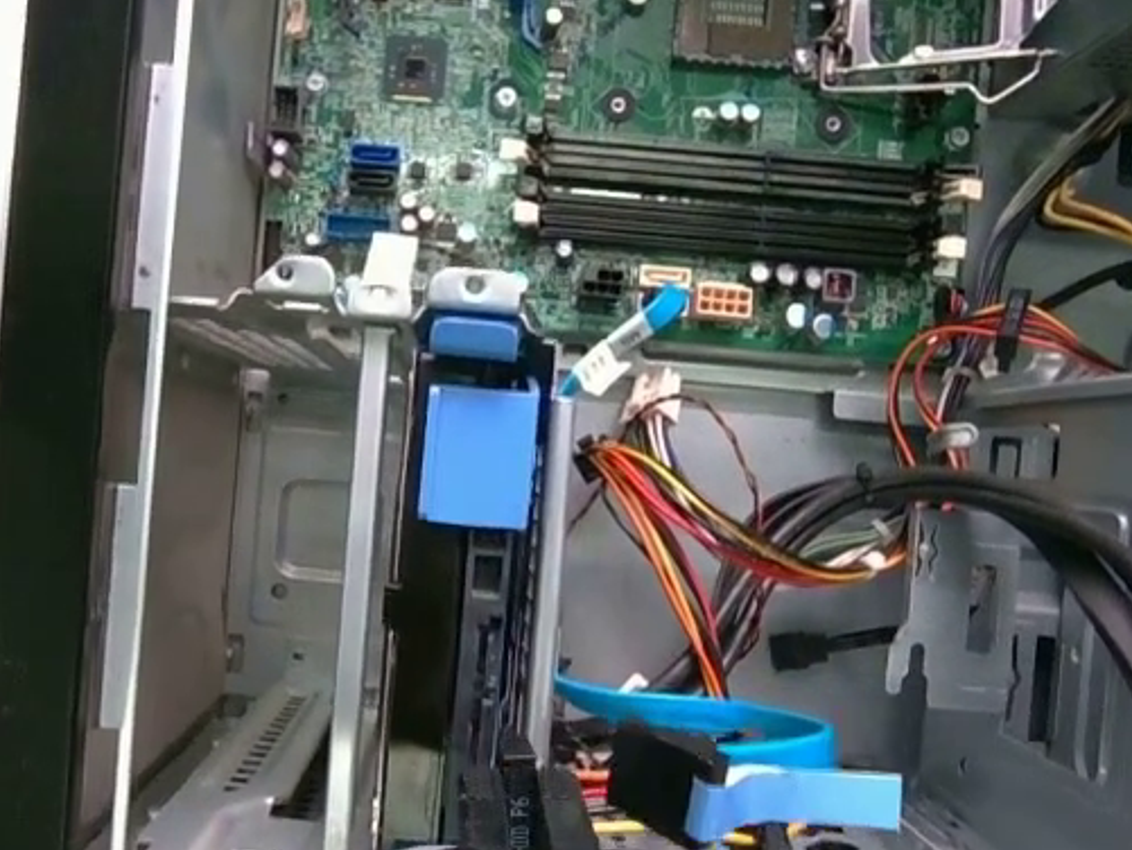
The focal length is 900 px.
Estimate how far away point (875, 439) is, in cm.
32.3
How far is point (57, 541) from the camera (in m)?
0.157
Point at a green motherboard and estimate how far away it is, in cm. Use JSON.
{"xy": [631, 73], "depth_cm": 31.1}
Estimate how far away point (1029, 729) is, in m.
0.315
